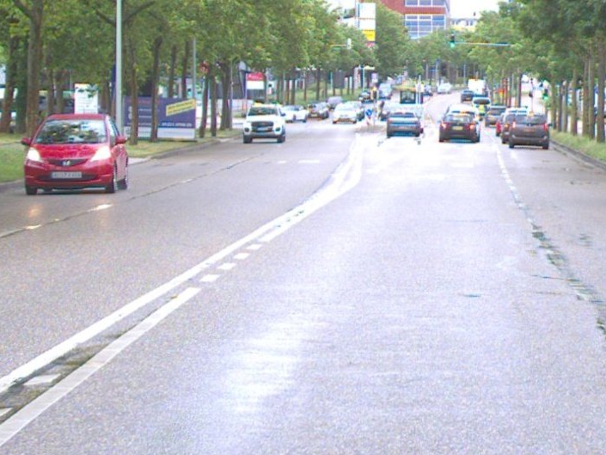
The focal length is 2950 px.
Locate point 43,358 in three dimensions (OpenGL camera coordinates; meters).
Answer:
(-1.53, -0.77, -17.56)

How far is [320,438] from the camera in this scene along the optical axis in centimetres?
1379

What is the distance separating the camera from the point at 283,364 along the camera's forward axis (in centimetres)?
1747

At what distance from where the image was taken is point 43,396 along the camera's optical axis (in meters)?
15.2

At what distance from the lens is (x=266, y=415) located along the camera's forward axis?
14700 millimetres

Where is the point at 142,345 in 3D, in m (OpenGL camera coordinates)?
(-1.00, -0.72, -18.37)

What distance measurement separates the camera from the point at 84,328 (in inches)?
798

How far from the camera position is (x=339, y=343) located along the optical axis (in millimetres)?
18987

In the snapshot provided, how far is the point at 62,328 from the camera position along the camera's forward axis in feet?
65.3

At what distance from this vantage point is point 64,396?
15175mm

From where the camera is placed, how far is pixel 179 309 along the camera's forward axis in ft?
71.3

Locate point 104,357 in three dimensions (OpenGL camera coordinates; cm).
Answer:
(-118, -77, -1762)
